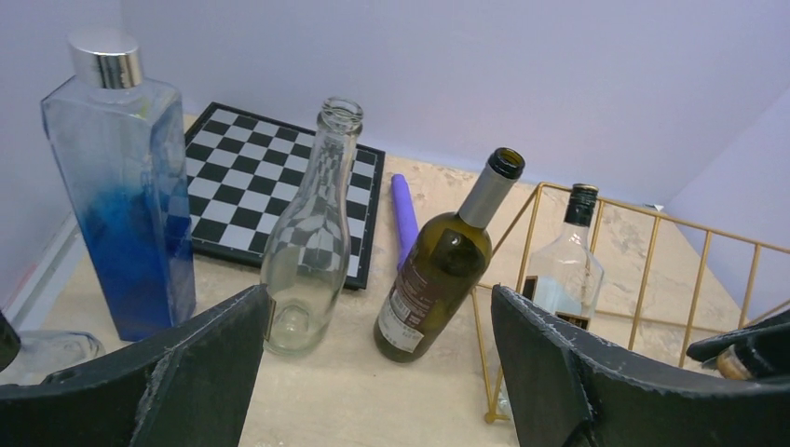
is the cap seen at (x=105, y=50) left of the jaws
yep
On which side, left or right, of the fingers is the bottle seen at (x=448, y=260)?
right
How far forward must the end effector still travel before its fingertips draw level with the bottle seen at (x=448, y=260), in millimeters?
approximately 137 mm
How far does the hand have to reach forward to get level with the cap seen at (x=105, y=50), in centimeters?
approximately 13.9 cm
